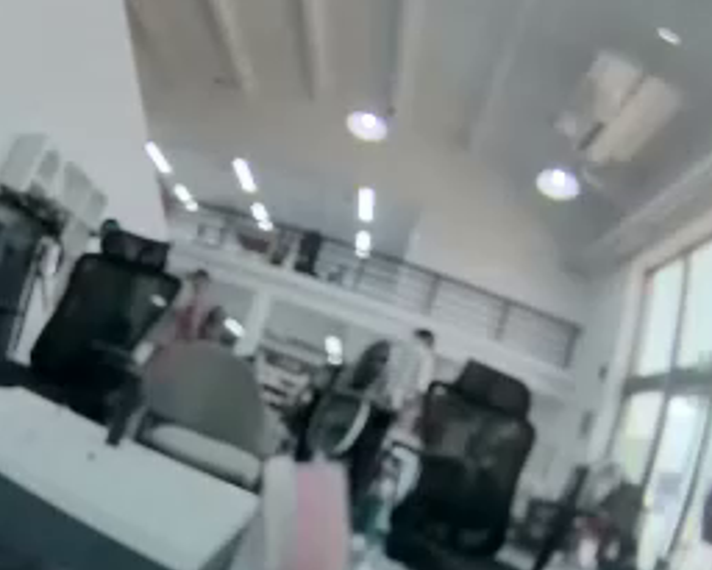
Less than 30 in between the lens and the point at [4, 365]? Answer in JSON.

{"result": false}

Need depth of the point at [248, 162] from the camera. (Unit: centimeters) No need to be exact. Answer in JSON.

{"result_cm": 705}

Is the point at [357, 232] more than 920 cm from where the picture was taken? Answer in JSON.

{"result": false}

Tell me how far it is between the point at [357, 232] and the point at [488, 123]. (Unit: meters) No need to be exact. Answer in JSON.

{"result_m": 2.67}

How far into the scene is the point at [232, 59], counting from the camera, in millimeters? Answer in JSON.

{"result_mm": 6453}

